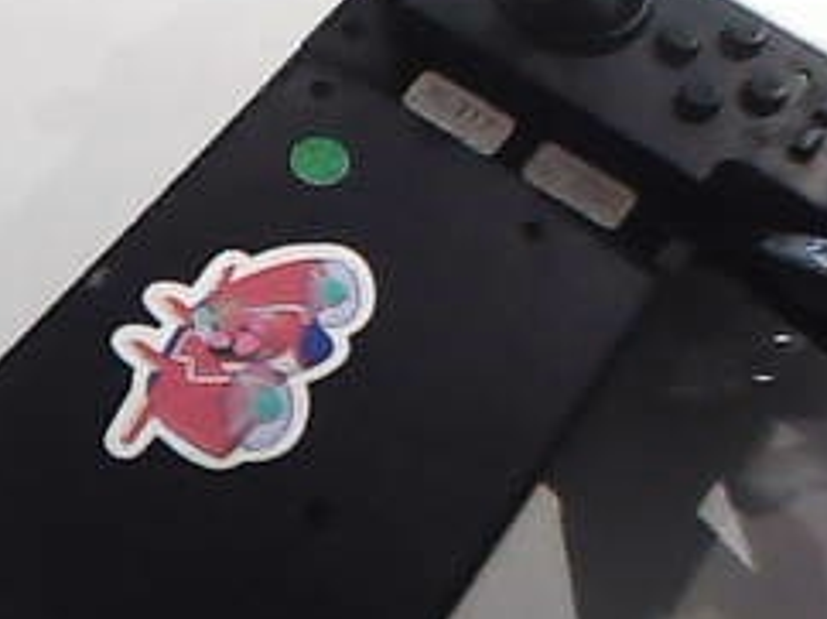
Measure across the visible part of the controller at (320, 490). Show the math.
Actual size ≈ 8.0 cm
Opposite edges: (97, 264), (446, 617)
Size in pixels = √((446 − 97)² + (617 − 264)²) = 496 px
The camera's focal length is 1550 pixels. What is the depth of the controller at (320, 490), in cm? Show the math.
Distance = focal length × actual size / size in pixels = 1550 × 8.0 / 496 = 25.0 cm
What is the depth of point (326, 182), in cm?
27.1
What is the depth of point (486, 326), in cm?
26.6
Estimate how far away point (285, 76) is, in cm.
28.1
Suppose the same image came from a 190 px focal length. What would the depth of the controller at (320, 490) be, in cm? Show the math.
Distance = focal length × actual size / size in pixels = 190 × 8.0 / 496 = 3.1 cm
